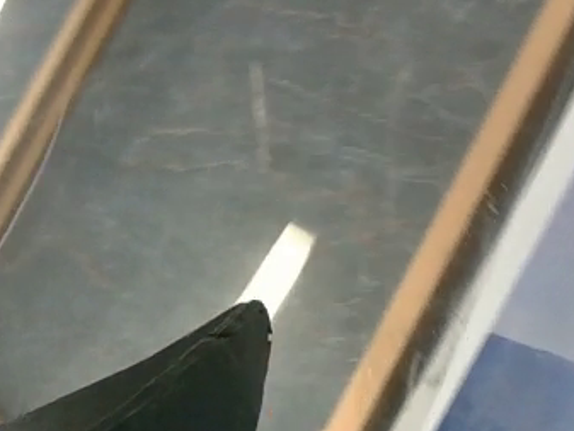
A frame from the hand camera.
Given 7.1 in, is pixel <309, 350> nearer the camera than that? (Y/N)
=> N.
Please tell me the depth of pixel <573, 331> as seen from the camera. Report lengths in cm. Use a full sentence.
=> Relative to the camera, pixel <573, 331> sits at a depth of 25.1 cm.
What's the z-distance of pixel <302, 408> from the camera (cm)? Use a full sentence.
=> Looking through the camera, pixel <302, 408> is about 33.6 cm away.
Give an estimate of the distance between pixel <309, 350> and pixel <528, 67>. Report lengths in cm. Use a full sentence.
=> The 3D distance between pixel <309, 350> and pixel <528, 67> comes to 16.0 cm.
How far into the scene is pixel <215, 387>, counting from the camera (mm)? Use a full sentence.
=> From where the picture was taken, pixel <215, 387> is about 121 mm away.
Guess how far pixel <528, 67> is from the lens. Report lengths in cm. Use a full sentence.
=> In this image, the depth of pixel <528, 67> is roughly 28.9 cm.
